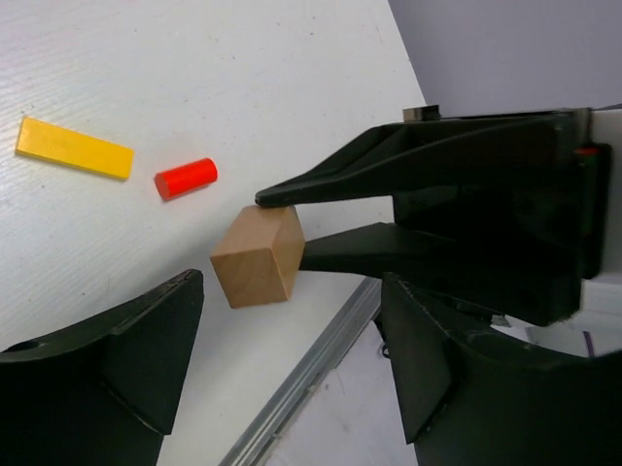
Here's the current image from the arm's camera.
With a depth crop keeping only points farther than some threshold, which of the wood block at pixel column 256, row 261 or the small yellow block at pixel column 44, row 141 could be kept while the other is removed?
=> the small yellow block
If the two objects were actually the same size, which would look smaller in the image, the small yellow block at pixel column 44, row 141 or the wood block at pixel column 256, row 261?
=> the small yellow block
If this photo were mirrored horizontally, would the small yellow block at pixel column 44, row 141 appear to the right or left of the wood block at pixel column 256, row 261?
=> right
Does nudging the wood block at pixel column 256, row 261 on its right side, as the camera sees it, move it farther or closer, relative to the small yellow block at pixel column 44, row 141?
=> closer
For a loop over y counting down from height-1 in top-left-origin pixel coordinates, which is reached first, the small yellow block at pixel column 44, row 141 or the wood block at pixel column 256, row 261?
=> the wood block
